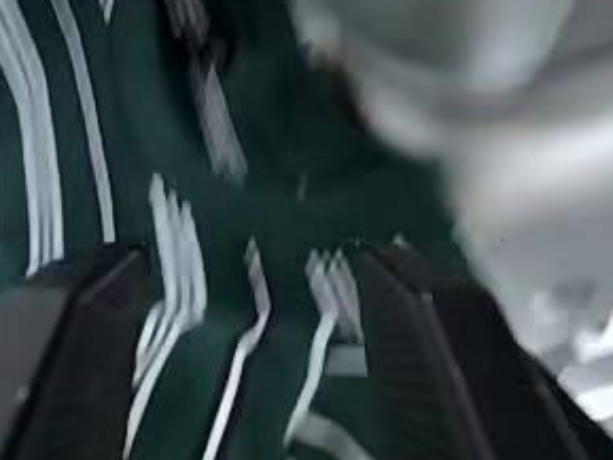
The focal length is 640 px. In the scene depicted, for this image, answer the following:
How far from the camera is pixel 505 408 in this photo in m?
0.064

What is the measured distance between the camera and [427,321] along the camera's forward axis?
2.88 inches

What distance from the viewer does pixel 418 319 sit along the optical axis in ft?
0.243

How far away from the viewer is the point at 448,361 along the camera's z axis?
0.225 feet

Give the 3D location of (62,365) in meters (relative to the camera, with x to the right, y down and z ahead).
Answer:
(-0.025, 0.014, 0.064)

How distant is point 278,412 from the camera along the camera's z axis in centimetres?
12.5

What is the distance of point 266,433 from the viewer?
0.124 meters

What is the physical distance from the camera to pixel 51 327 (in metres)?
0.067

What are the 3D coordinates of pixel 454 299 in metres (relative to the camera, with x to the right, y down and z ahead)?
(0.017, 0.008, 0.076)

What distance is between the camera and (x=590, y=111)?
0.151 m

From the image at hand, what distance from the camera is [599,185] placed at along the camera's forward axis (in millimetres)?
161

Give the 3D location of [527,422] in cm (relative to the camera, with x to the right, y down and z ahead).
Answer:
(2.0, 1.8, 6.3)
